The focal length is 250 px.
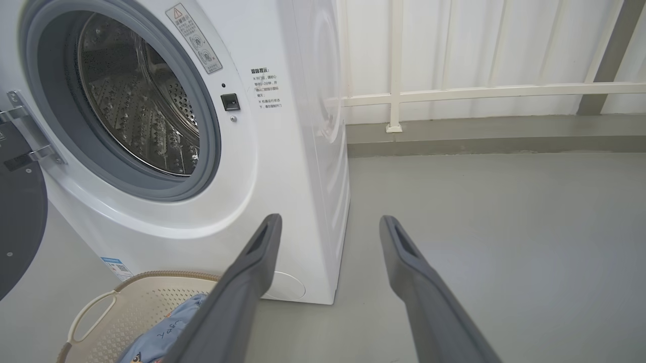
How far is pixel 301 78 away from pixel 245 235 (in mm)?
281

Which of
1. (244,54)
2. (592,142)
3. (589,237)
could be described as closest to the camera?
(244,54)

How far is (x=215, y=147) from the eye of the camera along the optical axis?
14.76 inches

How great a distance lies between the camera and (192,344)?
0.173 ft

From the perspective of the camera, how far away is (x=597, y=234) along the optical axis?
0.58 metres

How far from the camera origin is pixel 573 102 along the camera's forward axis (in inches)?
40.81

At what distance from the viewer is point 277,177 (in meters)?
0.36

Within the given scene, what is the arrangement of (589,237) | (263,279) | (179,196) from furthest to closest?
(589,237)
(179,196)
(263,279)

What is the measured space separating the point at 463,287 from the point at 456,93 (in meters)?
0.80

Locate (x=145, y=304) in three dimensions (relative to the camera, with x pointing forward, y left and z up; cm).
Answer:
(53.5, 37.8, -26.9)

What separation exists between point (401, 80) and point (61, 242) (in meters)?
1.47

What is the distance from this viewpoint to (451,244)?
2.094ft

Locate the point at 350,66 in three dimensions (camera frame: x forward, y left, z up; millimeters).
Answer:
(1065, -128, 484)

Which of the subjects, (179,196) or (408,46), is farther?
(408,46)

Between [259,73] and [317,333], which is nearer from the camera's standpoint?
[259,73]

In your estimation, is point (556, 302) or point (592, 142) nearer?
point (556, 302)

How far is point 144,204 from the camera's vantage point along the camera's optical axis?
48.0 centimetres

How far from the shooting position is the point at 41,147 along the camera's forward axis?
417mm

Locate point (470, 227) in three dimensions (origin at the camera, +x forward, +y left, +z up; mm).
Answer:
(677, -410, -127)

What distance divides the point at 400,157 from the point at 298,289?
2.483 feet

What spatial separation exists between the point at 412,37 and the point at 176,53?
967 mm

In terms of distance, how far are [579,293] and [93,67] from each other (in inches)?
40.84

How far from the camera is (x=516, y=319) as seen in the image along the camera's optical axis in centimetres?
46.0
